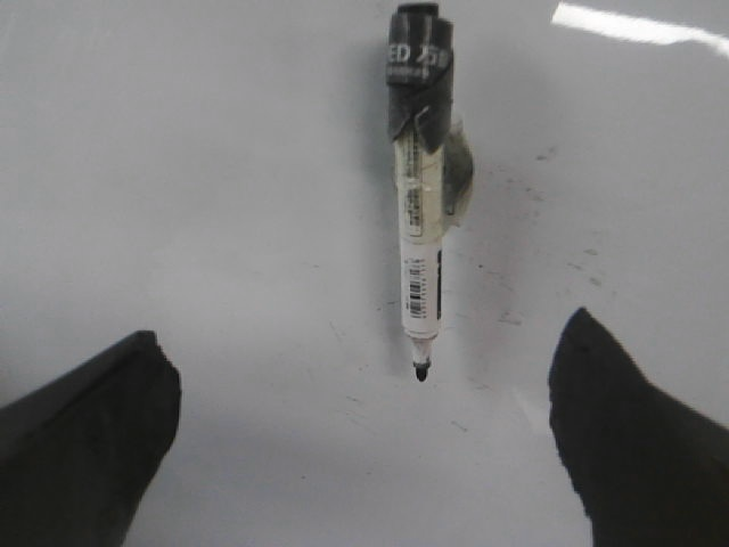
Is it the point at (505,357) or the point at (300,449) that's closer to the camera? The point at (505,357)
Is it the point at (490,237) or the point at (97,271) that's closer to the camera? The point at (490,237)
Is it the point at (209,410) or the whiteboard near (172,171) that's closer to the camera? The whiteboard near (172,171)
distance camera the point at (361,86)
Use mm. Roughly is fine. Approx. 203 mm
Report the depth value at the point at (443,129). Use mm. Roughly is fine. Approx. 179 mm
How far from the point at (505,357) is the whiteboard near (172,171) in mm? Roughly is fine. Approx. 156 mm
